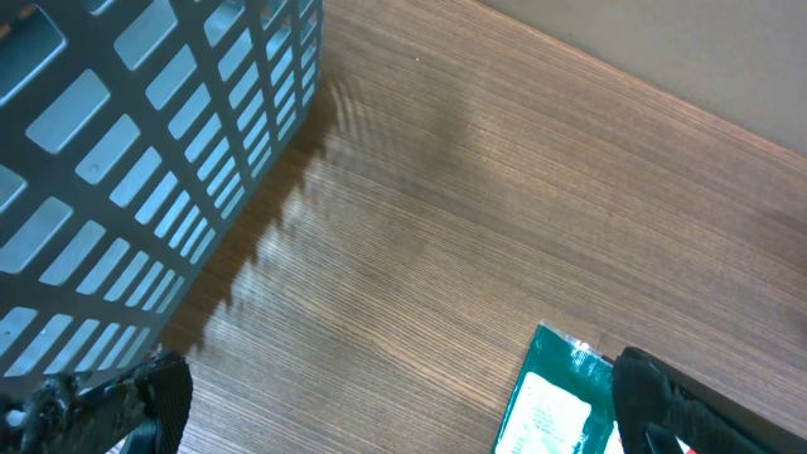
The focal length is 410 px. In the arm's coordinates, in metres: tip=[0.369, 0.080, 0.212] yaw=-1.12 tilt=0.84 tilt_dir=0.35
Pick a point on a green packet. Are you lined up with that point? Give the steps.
Green packet: at (559, 415)
Going straight down, the gripper lands at: (369, 383)
Offset right in the image ~ 0.141 m
Offset up in the image ~ -0.021 m
Image right, in the arm's axes = (cos(yaw), sin(yaw)) = (cos(-1.12), sin(-1.12)) = (0.436, -0.900)
Image up, in the arm's axes = (-sin(yaw), cos(yaw)) = (0.900, 0.436)
Move = offset right * image right + offset up * image up = 0.141 * (0.436, -0.900) + (-0.021) * (0.900, 0.436) = (0.043, -0.136) m
Target = tip + move = (0.369, 0.080) + (0.043, -0.136) = (0.412, -0.056) m
Length of the move = sqrt(0.043**2 + (-0.136)**2) = 0.143 m
Lined up (within 0.02 m)? 0.143 >= 0.02, so no
